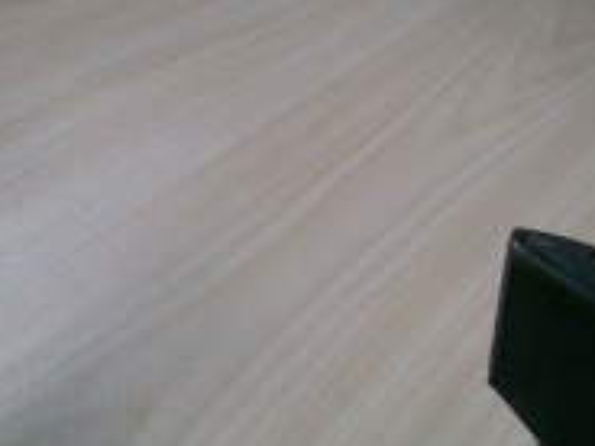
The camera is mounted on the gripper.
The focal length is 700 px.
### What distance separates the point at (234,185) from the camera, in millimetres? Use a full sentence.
The range from the camera to the point at (234,185) is 188 mm.

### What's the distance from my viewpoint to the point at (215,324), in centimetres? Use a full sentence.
The distance between the lens and the point at (215,324) is 16.4 cm.

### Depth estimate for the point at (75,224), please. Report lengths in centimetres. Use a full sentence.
In camera coordinates, the point at (75,224) has a depth of 16.1 cm.

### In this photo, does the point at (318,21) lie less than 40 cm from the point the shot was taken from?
yep

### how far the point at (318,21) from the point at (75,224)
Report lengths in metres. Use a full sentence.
From the point at (318,21) to the point at (75,224) it is 0.119 m.

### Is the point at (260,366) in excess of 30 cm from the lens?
nope

